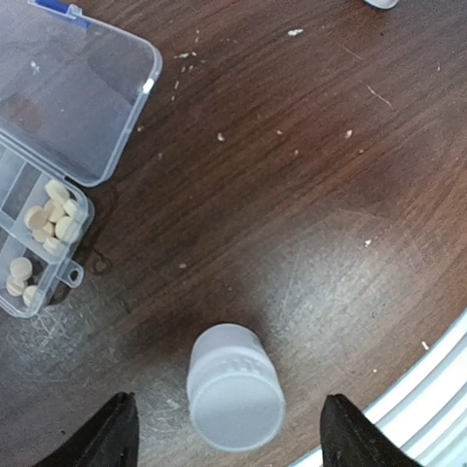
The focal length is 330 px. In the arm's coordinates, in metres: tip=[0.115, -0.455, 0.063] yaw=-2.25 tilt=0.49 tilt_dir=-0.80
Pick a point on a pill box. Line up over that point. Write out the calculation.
Pill box: at (48, 85)
Going straight down, the gripper lands at: (231, 413)
Offset right in the picture ≈ -0.082 m
Offset up in the picture ≈ 0.127 m
Picture right, in the arm's axes = (cos(yaw), sin(yaw)) = (cos(-2.25), sin(-2.25)) = (-0.628, -0.778)
Picture up, in the arm's axes = (-sin(yaw), cos(yaw)) = (0.778, -0.628)
Move = offset right × picture right + offset up × picture up = -0.082 × (-0.628, -0.778) + 0.127 × (0.778, -0.628) = (0.150, -0.016) m
New position = tip + move = (0.115, -0.455) + (0.150, -0.016) = (0.265, -0.471) m
Length of the move = √(0.150² + (-0.016)²) = 0.151 m
Lined up to begin with (within 0.02 m)? 0.151 ≥ 0.02, so no
